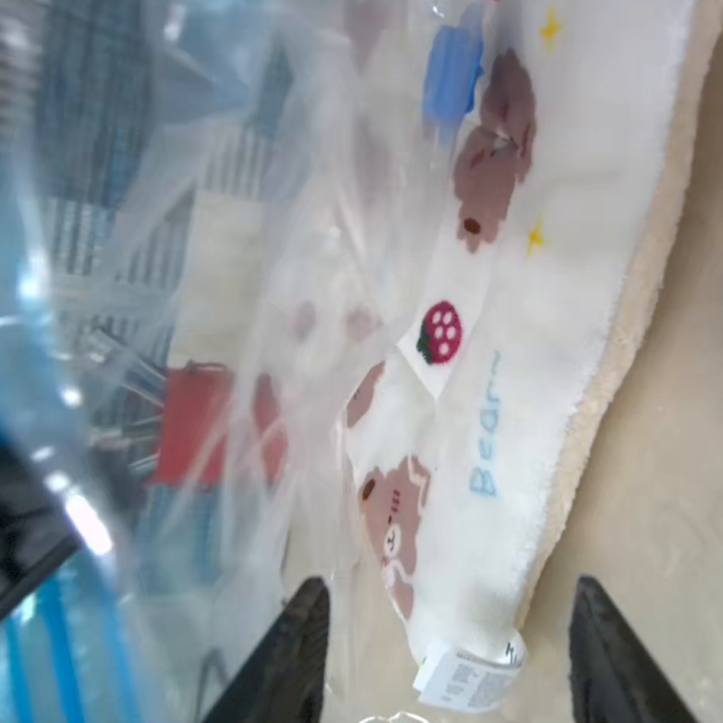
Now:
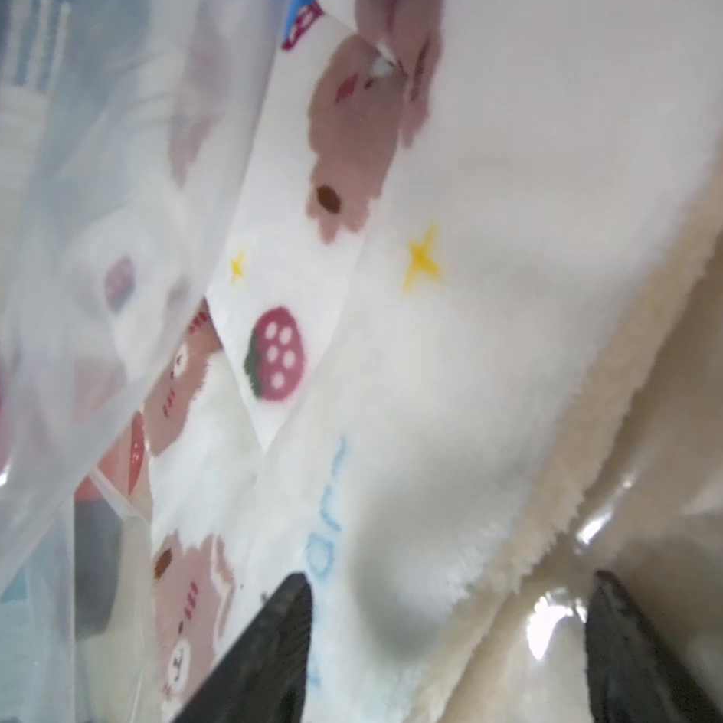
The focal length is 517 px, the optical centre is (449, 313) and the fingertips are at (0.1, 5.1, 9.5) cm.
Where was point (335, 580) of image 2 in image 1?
[501, 426]
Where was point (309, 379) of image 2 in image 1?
[466, 340]
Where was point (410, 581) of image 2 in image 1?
[545, 407]
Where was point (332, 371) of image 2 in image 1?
[484, 323]
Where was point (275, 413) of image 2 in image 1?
[443, 369]
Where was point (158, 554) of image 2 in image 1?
[363, 486]
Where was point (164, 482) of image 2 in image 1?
[360, 443]
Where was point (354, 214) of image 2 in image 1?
[490, 231]
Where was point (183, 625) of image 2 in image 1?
[391, 517]
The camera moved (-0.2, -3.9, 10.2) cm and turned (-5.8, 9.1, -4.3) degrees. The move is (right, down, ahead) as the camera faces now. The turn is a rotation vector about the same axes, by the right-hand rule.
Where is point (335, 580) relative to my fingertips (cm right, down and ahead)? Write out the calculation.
In image 1: (501, 426)
Lens distortion: small
With the camera's turn undone = (501, 426) rotated by (5.8, -9.1, 4.3) degrees = (412, 372)
Shift in y = 372 − 580 = -208 px
Pixels from centre = 372 − 313 = 59 px
Depth = (focal length × move down − pixels from centre × move ahead) / shift = (517 × (-3.9) − 59 × 10.2) / (-208) = (-2016.3 − 601.8) / (-208) = -2618.1 / (-208) = 12.6 cm
Right of the camera ≈ -2.8 cm
Down from the camera ≈ 6.1 cm
From the fingertips = (right, down, depth) − fingertips = (-2.8, 6.1, 12.6) − (0.1, 5.1, 9.5) = (-2.9, 1.0, 3.1) cm
Would the fingertips close on that exact spot? no
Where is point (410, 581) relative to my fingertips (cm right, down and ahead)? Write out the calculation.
In image 1: (545, 407)
Lens distortion: small
With the camera's turn undone = (545, 407) rotated by (5.8, -9.1, 4.3) degrees = (456, 356)
Shift in y = 356 − 581 = -225 px
Pixels from centre = 356 − 313 = 43 px
Depth = (focal length × move down − pixels from centre × move ahead) / shift = (517 × (-3.9) − 43 × 10.2) / (-225) = (-2016.3 − 438.6) / (-225) = -2454.9 / (-225) = 10.9 cm
Right of the camera ≈ -0.8 cm
Down from the camera ≈ 5.3 cm
From the fingertips = (right, down, depth) − fingertips = (-0.8, 5.3, 10.9) − (0.1, 5.1, 9.5) = (-0.9, 0.2, 1.4) cm
Would the fingertips close on that exact spot? maybe
